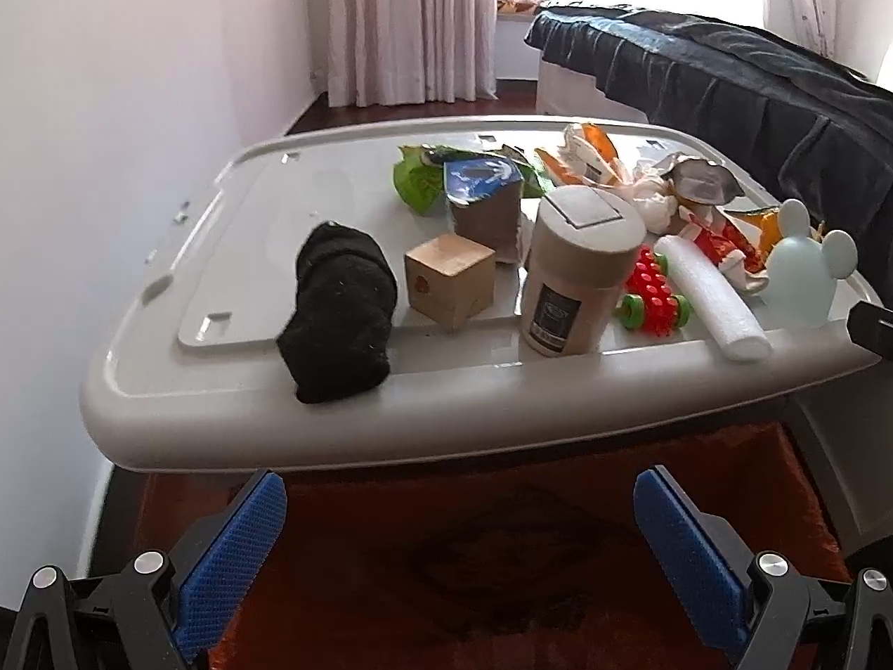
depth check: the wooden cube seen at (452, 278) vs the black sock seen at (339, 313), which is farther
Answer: wooden cube
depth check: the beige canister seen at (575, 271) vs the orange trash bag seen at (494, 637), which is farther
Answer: orange trash bag
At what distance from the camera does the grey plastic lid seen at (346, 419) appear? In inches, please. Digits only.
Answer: 7.4
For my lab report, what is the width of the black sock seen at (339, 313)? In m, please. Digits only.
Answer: 0.046
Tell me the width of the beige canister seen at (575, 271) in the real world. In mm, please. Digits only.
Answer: 44
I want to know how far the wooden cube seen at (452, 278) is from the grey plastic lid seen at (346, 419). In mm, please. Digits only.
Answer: 84
